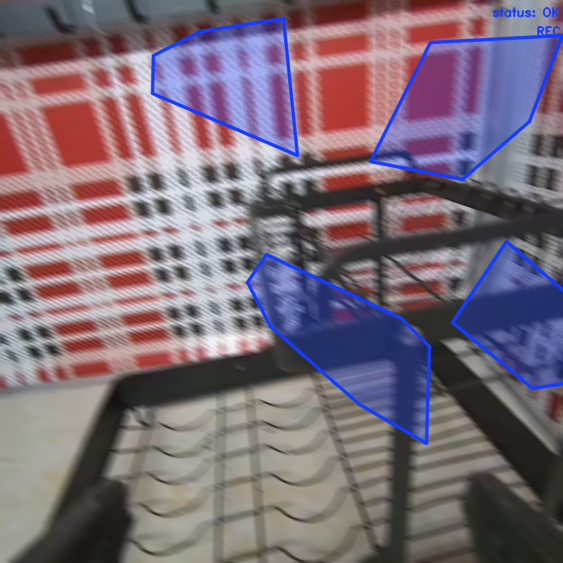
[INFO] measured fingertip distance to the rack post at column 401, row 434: 3 inches
